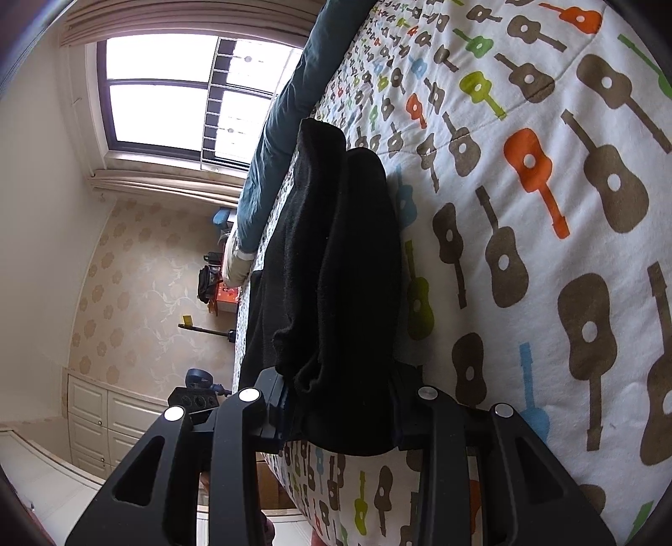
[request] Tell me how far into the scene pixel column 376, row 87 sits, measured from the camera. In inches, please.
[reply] 8.6 in.
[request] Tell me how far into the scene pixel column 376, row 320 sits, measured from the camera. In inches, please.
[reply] 3.7 in.
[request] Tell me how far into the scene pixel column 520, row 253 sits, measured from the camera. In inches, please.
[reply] 2.7 in.
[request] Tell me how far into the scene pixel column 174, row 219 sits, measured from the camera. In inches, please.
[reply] 87.2 in.
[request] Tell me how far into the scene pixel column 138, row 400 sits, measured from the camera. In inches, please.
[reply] 61.3 in.
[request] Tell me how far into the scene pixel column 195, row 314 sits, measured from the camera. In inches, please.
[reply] 83.6 in.
